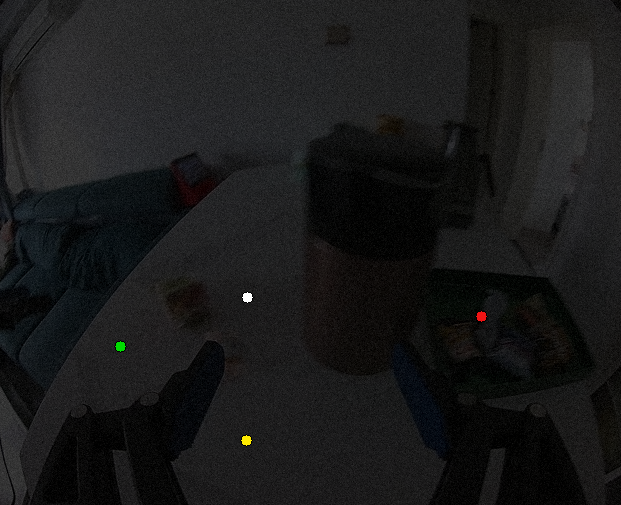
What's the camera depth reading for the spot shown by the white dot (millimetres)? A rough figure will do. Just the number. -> 402
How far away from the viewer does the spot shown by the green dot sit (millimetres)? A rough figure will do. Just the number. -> 310
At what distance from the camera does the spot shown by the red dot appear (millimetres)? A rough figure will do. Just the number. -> 351
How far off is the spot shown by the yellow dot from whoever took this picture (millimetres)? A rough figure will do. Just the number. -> 223
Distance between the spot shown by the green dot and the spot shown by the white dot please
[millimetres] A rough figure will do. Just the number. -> 217
